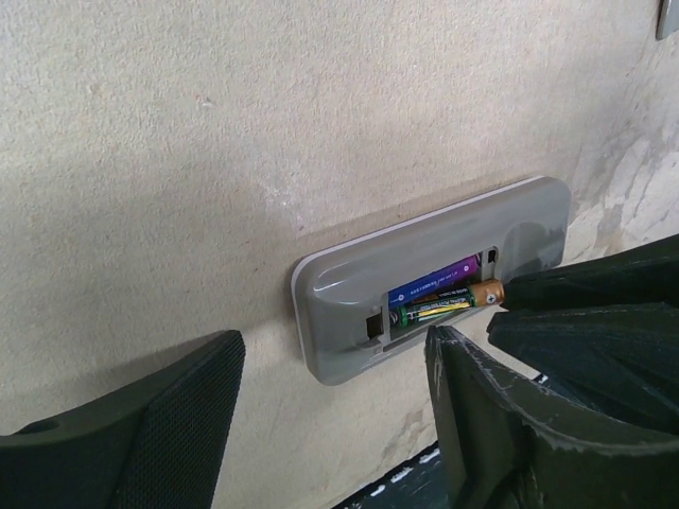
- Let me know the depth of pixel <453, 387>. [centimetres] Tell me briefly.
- Around 12.5 cm.
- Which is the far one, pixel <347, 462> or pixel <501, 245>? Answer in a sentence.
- Pixel <347, 462> is the more distant one.
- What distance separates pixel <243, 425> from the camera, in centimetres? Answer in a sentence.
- The camera is 16.6 cm from pixel <243, 425>.
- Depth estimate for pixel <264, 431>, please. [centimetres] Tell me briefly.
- 17.3 cm, roughly.
